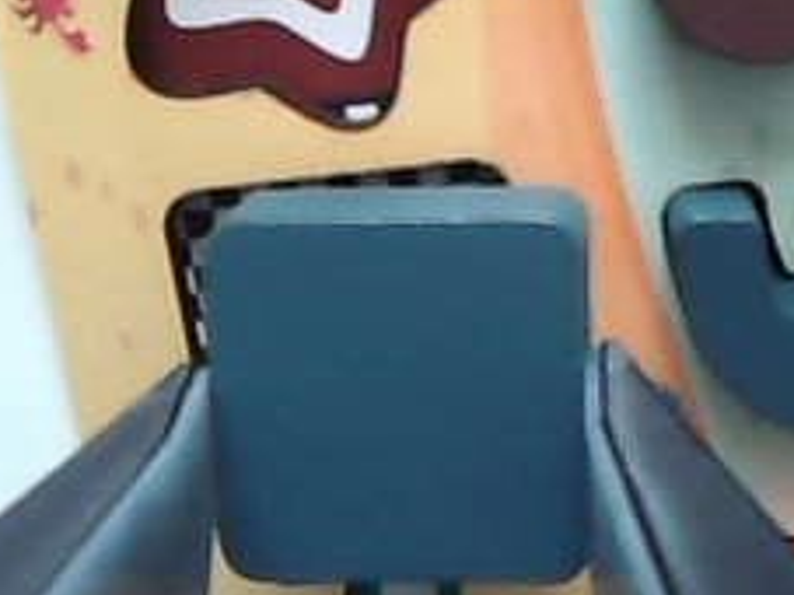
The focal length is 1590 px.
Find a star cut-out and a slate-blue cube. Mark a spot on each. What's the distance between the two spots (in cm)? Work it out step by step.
Star cut-out: pixel (299, 12), depth ≈ 15.7 cm
Slate-blue cube: pixel (397, 334), depth ≈ 11.7 cm
Difference across the image ≈ 2.9 cm
Depth difference = 15.7 − 11.7 = 4.0 cm
Distance = √(difference across the image² + depth difference²) = √(2.9² + 4.0²) = 4.9 cm
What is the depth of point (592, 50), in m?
0.153
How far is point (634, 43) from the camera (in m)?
0.153
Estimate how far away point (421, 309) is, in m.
0.117
